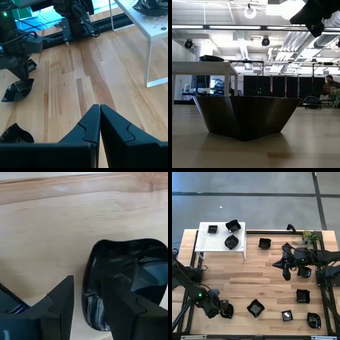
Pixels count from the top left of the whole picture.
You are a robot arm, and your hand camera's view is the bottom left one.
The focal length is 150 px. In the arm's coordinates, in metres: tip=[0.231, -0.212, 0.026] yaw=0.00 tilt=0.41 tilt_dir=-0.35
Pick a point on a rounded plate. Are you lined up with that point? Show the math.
Rounded plate: at (131, 274)
Spot straight below the gripper: (88, 281)
Offset right in the picture ~ 0.035 m
Offset up in the picture ~ 0.000 m
Picture right, in the arm's axes = (cos(yaw), sin(yaw)) = (cos(0.00), sin(0.00)) = (1.000, 0.000)
Picture up, in the arm's axes = (-sin(yaw), cos(yaw)) = (0.000, 1.000)
Move = offset right * picture right + offset up * picture up = 0.035 * (1.000, 0.000) + 0.000 * (0.000, 1.000) = (0.035, 0.000) m
Goal = tip + move = (0.231, -0.212) + (0.035, 0.000) = (0.266, -0.212) m
Length of the move = sqrt(0.035**2 + 0.000**2) = 0.035 m
Lined up (within 0.02 m)? 0.035 >= 0.02, so no
